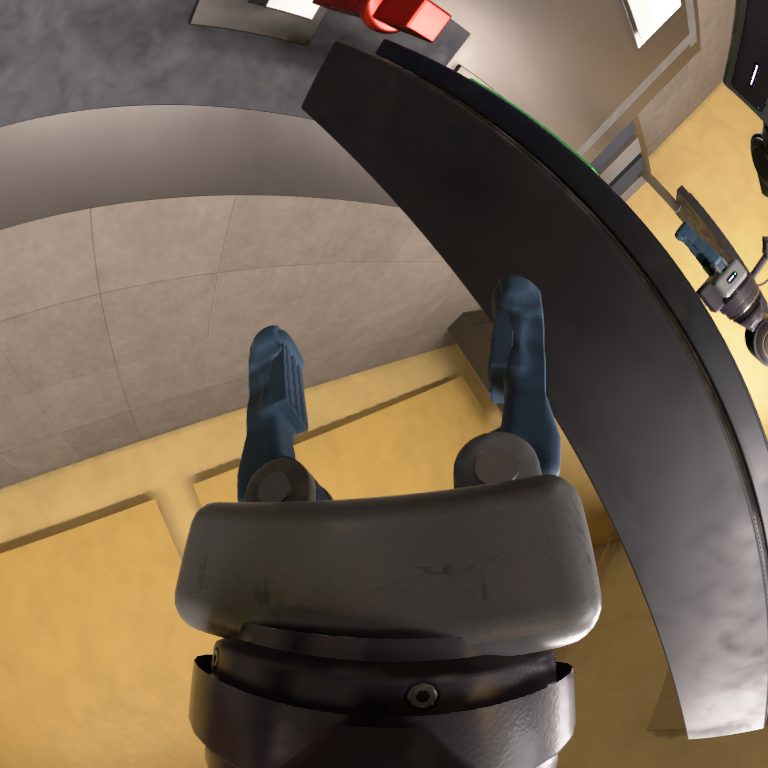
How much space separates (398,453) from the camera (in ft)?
11.79

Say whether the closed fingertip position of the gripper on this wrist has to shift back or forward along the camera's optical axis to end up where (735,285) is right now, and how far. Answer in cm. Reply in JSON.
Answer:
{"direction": "forward", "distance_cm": 10.8}

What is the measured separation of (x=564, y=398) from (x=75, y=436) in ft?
9.35

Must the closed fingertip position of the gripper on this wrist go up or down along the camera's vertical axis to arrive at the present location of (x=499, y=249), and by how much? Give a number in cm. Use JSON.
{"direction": "up", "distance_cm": 4.0}

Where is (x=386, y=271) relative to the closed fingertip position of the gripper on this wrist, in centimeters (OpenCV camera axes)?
(1.6, -78.5, 221.9)

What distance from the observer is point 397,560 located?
0.04m

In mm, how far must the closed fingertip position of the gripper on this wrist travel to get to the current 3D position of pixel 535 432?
69

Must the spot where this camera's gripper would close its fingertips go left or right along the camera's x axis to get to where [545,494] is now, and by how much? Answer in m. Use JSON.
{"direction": "right", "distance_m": 0.021}

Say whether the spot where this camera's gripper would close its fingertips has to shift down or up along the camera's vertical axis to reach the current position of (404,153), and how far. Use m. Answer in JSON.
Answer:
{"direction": "up", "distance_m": 0.110}

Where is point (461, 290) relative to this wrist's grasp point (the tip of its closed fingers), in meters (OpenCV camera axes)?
(0.814, -0.962, 3.290)

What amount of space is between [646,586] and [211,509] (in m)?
0.20

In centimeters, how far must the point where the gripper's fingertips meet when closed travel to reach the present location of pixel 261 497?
7.5

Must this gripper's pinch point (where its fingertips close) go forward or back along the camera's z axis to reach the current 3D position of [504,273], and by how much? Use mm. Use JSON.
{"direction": "forward", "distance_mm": 24}

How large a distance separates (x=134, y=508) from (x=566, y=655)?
4336mm

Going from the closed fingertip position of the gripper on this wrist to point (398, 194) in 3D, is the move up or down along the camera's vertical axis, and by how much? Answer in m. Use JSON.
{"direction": "up", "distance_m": 0.087}

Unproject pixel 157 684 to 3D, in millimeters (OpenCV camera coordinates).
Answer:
(-1683, 2233, 1384)

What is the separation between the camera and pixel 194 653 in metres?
1.69

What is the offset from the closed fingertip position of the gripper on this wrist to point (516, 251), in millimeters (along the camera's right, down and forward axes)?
(58, -37, 16)

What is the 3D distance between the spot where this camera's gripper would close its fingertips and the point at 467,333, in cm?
418.3

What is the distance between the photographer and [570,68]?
429mm
